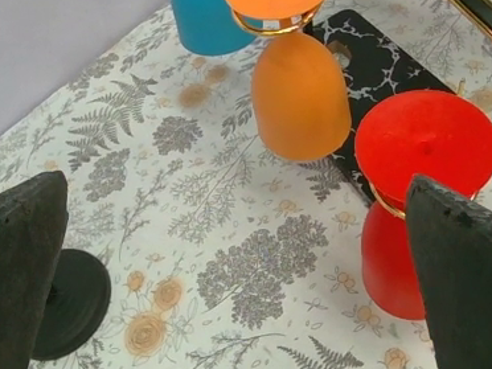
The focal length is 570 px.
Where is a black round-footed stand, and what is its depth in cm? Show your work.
Position in the image: (78, 298)
Opposite edges: (63, 356), (91, 255)
Span in the image = sqrt((91 - 63)^2 + (356 - 255)^2) = 105 px
Physical span: about 9.5 cm
Depth = focal length * physical span / span in the image = 570 * 9.5 / 105 = 51.6 cm
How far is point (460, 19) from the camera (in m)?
0.660
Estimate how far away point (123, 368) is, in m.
0.502
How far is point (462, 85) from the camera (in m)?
0.595
